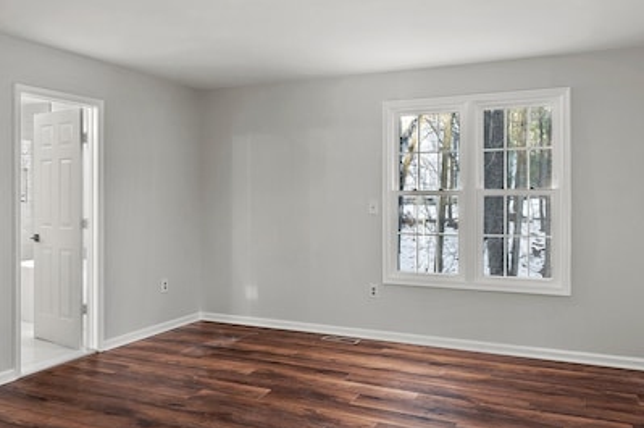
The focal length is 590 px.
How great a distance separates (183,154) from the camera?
19.6 feet

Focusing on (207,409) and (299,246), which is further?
(299,246)

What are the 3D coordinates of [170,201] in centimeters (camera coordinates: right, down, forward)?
(-149, -13, 579)

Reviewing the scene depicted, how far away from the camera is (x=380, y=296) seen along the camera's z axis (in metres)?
5.46

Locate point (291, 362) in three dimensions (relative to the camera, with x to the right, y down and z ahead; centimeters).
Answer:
(-24, 116, 473)

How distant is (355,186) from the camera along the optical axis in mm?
5526

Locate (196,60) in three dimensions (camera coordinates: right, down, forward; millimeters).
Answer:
(-1054, -1284, 4850)

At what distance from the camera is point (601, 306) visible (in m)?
4.71

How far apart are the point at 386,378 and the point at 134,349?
2.18 m

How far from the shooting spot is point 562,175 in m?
4.77

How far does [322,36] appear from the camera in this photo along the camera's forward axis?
4.13 metres

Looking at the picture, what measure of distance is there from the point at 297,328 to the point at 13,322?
8.37 ft

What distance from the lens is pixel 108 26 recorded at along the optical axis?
3.85 meters

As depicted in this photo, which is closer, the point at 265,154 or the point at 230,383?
the point at 230,383

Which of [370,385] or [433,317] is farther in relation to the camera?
[433,317]

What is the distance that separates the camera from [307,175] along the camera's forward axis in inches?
226

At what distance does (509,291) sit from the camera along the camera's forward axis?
16.3 feet

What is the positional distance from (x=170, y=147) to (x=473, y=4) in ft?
11.2

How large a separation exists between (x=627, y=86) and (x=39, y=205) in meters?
5.01

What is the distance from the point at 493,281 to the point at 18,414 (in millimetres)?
3604

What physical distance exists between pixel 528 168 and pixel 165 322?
3.63 meters

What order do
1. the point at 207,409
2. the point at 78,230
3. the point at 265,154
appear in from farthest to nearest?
the point at 265,154 → the point at 78,230 → the point at 207,409

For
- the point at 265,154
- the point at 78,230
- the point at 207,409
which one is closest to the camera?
the point at 207,409
